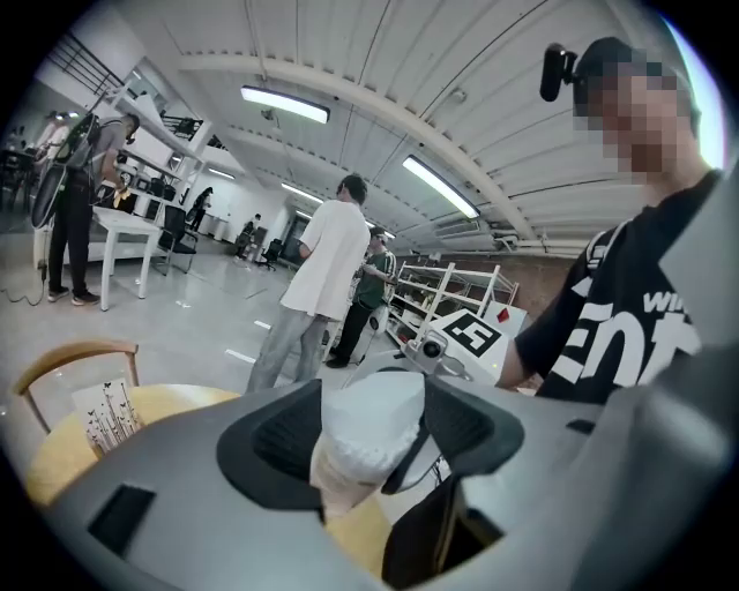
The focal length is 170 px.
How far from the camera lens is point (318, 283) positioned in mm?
930

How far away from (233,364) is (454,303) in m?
3.416

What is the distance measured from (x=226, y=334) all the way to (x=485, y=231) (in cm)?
385.7

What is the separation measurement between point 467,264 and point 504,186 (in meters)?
1.955

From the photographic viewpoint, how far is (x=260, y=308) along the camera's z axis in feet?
8.078

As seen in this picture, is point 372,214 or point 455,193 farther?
point 372,214

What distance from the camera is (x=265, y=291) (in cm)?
324.6

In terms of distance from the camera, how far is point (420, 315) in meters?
3.557

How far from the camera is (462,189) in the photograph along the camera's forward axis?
2200mm

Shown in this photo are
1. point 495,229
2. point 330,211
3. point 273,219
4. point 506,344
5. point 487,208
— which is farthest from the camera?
point 273,219

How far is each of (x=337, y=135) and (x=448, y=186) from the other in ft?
5.966

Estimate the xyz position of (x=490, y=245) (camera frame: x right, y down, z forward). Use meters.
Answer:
(2.141, -0.904, 2.761)

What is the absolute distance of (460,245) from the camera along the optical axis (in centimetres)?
345.5

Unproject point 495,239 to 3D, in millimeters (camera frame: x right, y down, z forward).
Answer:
(2006, -902, 2420)

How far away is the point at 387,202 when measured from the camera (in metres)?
3.628

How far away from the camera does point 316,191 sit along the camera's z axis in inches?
166.80

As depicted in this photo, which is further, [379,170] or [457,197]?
[379,170]
